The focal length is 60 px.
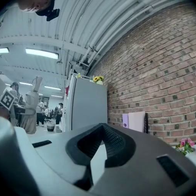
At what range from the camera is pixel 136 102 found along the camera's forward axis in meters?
0.56

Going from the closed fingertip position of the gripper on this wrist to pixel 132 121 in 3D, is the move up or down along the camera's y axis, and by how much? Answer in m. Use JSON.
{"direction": "down", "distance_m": 0.117}

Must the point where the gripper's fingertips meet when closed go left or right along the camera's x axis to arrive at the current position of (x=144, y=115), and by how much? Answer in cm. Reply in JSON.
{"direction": "right", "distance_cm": 43.2}

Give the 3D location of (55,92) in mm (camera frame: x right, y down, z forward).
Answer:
(-3474, -454, 4220)

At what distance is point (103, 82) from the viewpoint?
1.19 metres

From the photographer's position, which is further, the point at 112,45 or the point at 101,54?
the point at 101,54

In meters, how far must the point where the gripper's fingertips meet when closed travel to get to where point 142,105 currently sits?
0.60

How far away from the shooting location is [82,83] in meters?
0.74

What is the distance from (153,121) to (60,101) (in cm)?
582.9

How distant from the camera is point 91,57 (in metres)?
1.45

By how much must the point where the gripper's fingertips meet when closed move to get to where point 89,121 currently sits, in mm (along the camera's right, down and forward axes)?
(-110, 240, 588)

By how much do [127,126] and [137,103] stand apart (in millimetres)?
314

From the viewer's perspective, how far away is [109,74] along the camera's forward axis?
106.8cm

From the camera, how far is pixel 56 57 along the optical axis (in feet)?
4.42

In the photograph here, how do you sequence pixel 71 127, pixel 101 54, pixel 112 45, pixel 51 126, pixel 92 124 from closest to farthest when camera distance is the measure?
pixel 71 127
pixel 92 124
pixel 112 45
pixel 101 54
pixel 51 126

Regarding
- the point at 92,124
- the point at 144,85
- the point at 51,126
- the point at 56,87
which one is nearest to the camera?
the point at 144,85

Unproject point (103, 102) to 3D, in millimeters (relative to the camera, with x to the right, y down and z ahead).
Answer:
(89, 73, 873)

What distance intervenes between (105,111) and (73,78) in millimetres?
644

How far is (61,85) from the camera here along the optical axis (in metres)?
4.08

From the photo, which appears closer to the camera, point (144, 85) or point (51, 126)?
point (144, 85)

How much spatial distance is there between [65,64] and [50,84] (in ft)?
9.62

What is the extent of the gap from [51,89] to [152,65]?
214.16 inches

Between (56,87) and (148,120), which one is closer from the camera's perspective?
(148,120)

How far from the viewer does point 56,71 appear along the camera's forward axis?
105.44 inches

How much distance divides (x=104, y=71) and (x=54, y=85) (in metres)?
4.48

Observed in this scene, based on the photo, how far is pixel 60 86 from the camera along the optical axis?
4.11 meters

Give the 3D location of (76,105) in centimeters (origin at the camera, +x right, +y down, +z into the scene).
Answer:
(-24.4, 9.1, 65.0)
